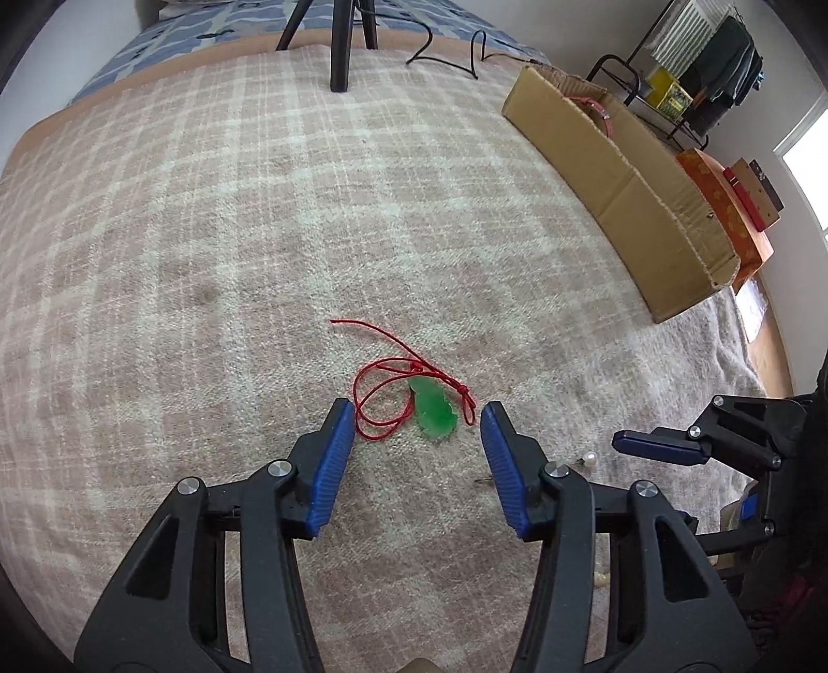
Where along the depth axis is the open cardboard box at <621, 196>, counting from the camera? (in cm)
19 centimetres
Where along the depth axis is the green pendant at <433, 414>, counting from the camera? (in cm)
13 centimetres
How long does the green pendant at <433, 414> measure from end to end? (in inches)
1 inch
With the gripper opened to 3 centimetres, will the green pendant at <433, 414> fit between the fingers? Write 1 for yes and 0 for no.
1
